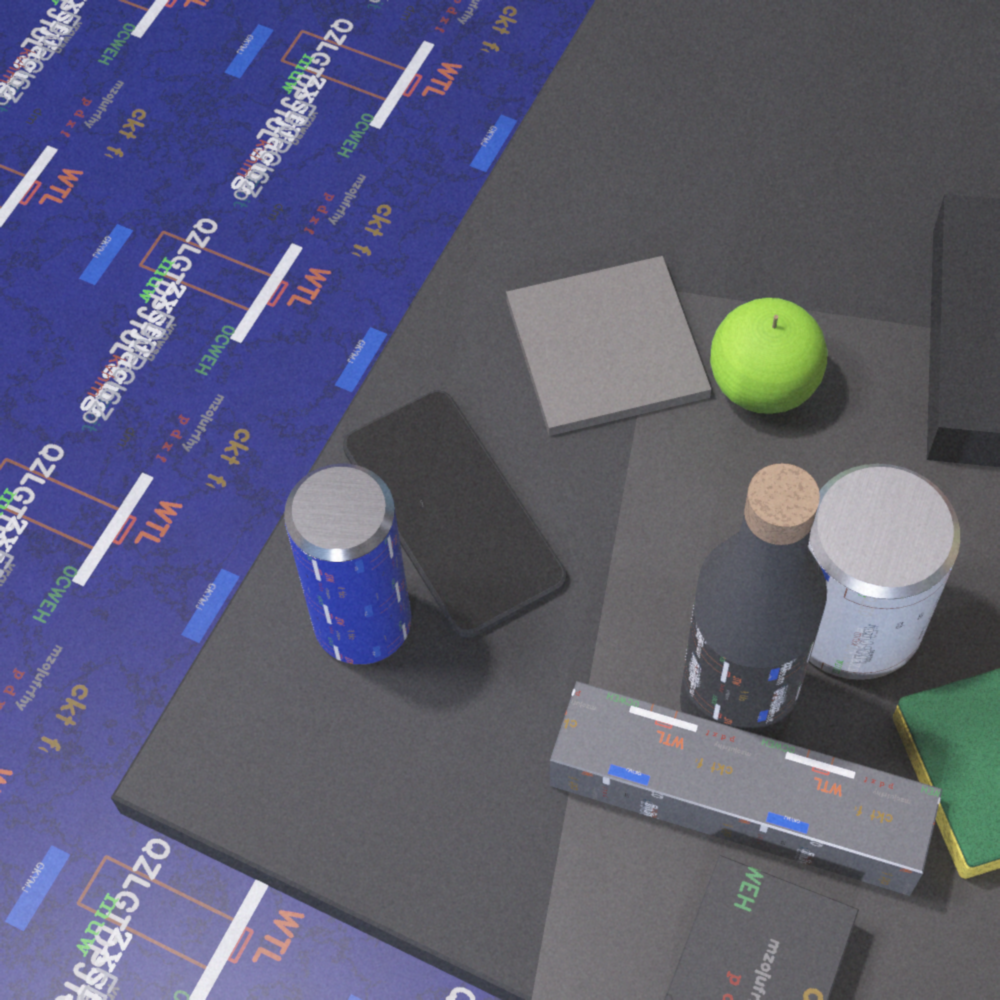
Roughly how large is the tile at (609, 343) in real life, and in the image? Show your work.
True size ≈ 9.6 cm
Endpoints: (527, 364), (687, 325)
Apparent size = √((687 − 527)² + (364 − 325)²) = 165 px
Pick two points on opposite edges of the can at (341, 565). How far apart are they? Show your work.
True size ≈ 5.2 cm
Endpoints: (298, 572), (401, 556)
Apparent size = √((401 − 298)² + (572 − 556)²) = 104 px
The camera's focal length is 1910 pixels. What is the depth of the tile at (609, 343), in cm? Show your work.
Depth = focal length × true size / apparent size = 1910 × 9.6 / 165 = 111.1 cm
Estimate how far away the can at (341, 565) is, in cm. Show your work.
Depth = focal length × true size / apparent size = 1910 × 5.2 / 104 = 95.5 cm
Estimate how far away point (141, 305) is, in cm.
217.3
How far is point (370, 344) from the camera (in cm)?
214.1
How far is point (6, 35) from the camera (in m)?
2.365
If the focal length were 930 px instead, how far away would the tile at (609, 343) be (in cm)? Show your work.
Depth = focal length × true size / apparent size = 930 × 9.6 / 165 = 54.1 cm
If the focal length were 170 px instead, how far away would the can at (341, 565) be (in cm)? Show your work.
Depth = focal length × true size / apparent size = 170 × 5.2 / 104 = 8.5 cm
